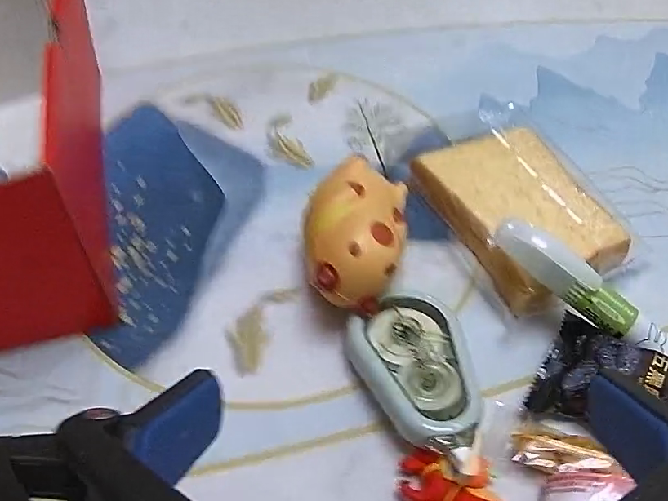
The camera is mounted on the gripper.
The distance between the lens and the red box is 20.6 cm.
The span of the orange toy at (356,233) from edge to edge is 4.9 cm.
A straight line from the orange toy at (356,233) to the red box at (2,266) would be 15.0 cm long.
